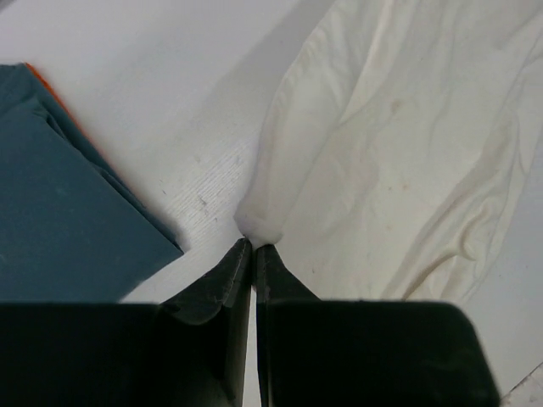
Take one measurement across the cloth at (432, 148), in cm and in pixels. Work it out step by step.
Actual size ~ 31.5 cm
Edge pixels: (261, 142), (533, 152)
Size in the image = sqrt((533 - 261)**2 + (152 - 142)**2) = 272 px
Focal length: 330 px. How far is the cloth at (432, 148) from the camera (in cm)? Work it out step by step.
Distance = focal length * actual size / size in the image = 330 * 31.5 / 272 = 38.2 cm
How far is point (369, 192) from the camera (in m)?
0.363
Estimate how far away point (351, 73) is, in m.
0.342
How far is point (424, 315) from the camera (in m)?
0.033
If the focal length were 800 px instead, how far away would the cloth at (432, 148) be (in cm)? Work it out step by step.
Distance = focal length * actual size / size in the image = 800 * 31.5 / 272 = 92.6 cm
